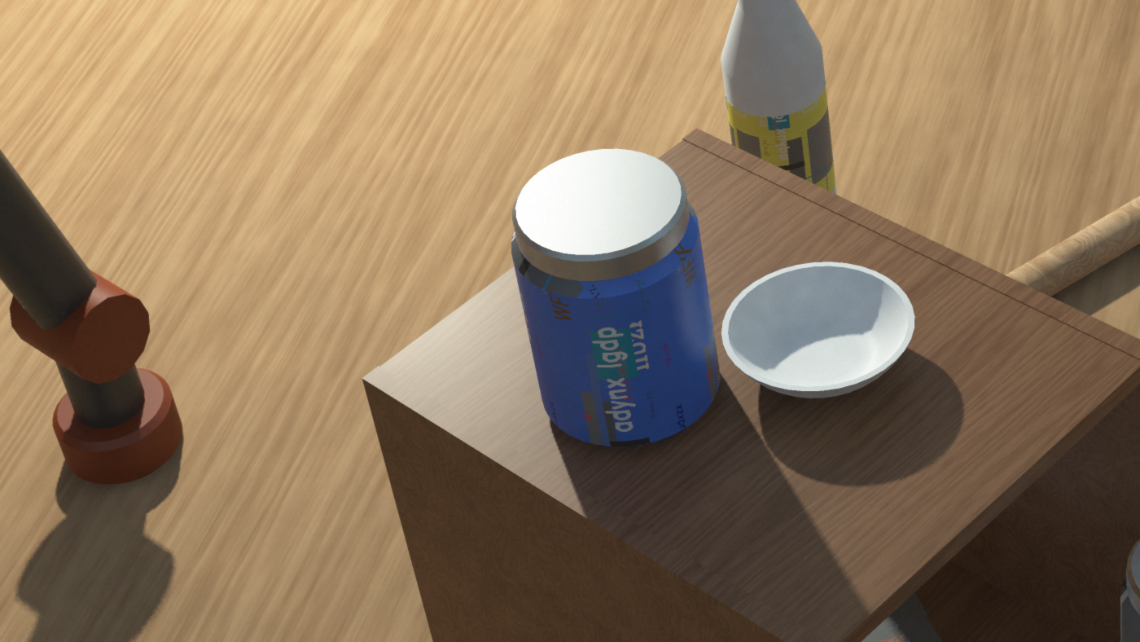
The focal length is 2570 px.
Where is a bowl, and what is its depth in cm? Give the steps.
Location: (818, 328)
Edges: (723, 343), (914, 316)
Size in the image = √((914 - 723)² + (343 - 316)²) = 193 px
Physical size ≈ 8.7 cm
Depth = focal length · physical size / size in the image = 2570 · 8.7 / 193 = 115.8 cm
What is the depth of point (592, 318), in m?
1.11
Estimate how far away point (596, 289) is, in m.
1.10
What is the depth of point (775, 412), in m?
1.17
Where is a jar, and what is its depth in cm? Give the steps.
Location: (615, 297)
Edges: (587, 152), (645, 443)
Size in the image = √((645 - 587)² + (443 - 152)²) = 297 px
Physical size ≈ 13.3 cm
Depth = focal length · physical size / size in the image = 2570 · 13.3 / 297 = 115.1 cm
